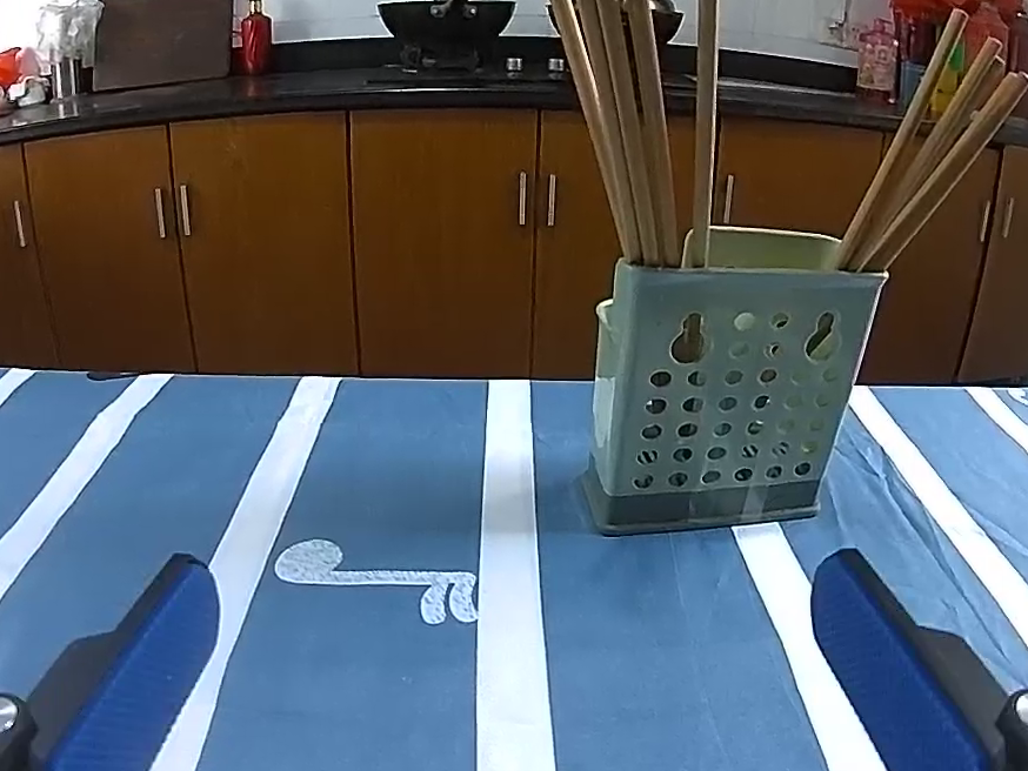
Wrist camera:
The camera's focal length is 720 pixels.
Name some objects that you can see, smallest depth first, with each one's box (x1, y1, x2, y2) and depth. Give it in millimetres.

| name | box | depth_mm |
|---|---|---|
| wooden chopstick | [872, 39, 1002, 237] | 242 |
| green plastic utensil holder | [583, 228, 886, 535] | 329 |

